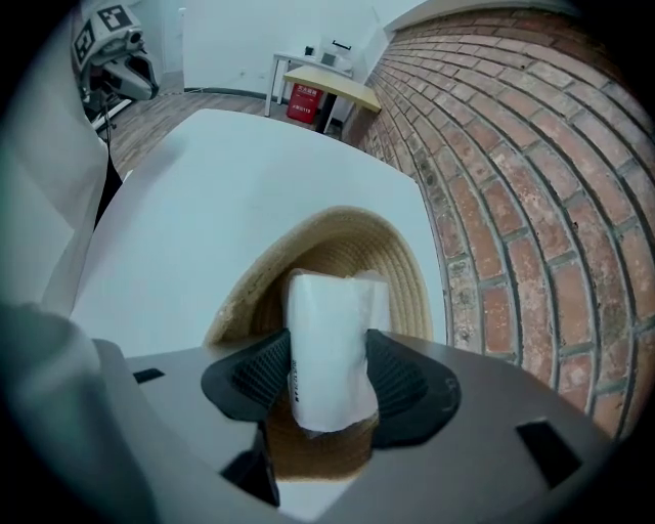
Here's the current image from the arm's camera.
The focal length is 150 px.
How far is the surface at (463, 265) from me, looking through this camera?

~23.9 centimeters

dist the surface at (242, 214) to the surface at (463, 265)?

~37.7 centimeters

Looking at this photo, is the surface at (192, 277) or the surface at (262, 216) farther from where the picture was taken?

the surface at (262, 216)

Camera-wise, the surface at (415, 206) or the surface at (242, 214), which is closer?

the surface at (242, 214)

